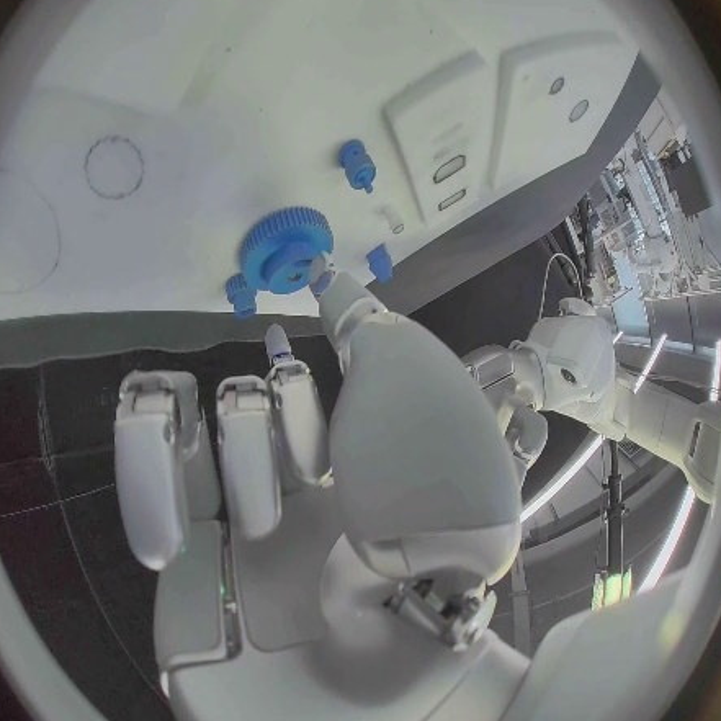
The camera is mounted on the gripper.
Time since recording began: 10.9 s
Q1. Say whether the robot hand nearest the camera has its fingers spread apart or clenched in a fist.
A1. Spread apart, not clenched

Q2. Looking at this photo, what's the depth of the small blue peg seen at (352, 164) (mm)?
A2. 86 millimeters

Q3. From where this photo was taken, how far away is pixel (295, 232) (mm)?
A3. 110 millimeters

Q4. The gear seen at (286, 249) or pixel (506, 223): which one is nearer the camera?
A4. the gear seen at (286, 249)

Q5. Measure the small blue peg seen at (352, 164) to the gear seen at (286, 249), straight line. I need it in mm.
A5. 52 millimeters

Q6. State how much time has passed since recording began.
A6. 10.9 seconds have passed since recording began.

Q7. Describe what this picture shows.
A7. A grey and white robot hand reaches toward a blue toothed wheel on a white surface, with smaller blue parts around it and another robot arm off to the right.

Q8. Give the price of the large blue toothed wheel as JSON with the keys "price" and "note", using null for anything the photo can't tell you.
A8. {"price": null, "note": "The photo can't show what the wheel costs."}

